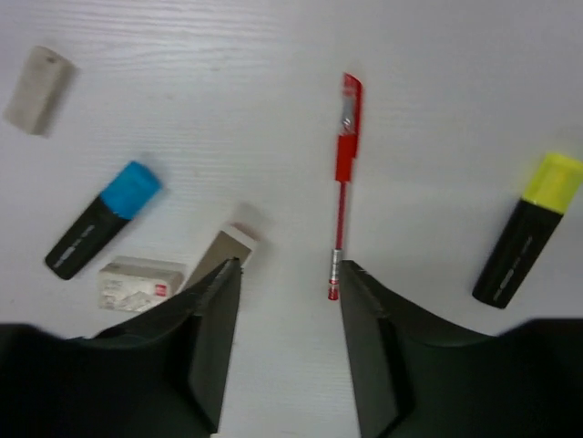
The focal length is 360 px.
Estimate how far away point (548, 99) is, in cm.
21.6
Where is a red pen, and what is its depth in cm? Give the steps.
Location: (347, 150)
Opposite edges: (332, 300), (354, 77)
Apparent size = √((354 - 332)² + (300 - 77)²) = 224 px
Actual size ≈ 14.8 cm
Depth = focal length × actual size / apparent size = 360 × 14.8 / 224 = 23.8 cm
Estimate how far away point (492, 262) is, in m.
0.235
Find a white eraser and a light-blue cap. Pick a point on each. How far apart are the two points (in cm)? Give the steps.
White eraser: pixel (47, 70), depth ≈ 22.2 cm
Light-blue cap: pixel (137, 184), depth ≈ 23.2 cm
Gap in the image plane ≈ 8.8 cm
Depth gap = 23.2 - 22.2 = 1.0 cm
Total distance = √(gap in the image plane² + depth gap²) = √(8.8² + 1.0²) = 8.9 cm
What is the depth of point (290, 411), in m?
0.282
